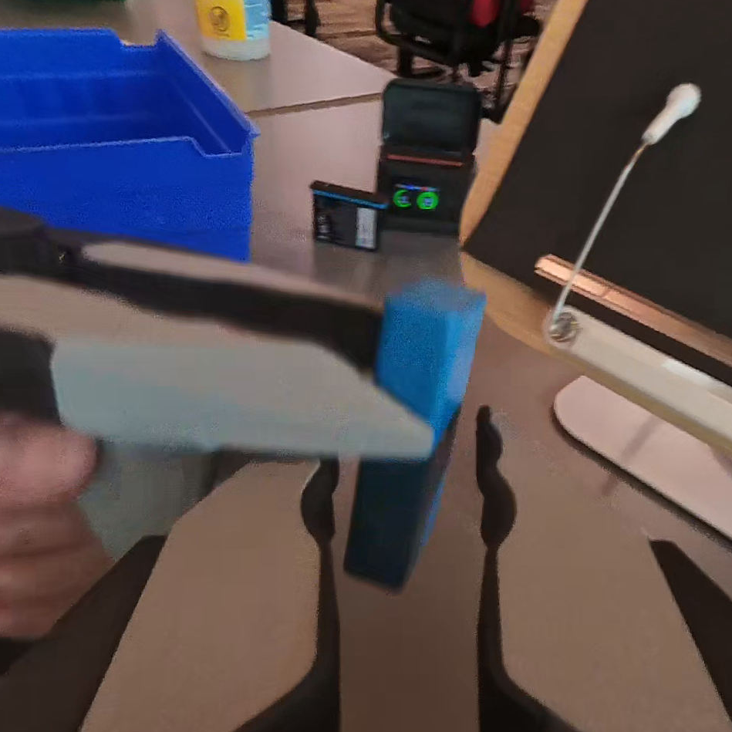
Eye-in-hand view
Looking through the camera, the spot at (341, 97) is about 762 mm away.
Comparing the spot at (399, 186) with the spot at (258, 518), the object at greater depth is the spot at (399, 186).
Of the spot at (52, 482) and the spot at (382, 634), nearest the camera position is the spot at (52, 482).
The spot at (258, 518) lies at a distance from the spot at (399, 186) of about 422 mm.
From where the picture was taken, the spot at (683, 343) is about 224 mm away.
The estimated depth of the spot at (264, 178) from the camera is 572 mm.
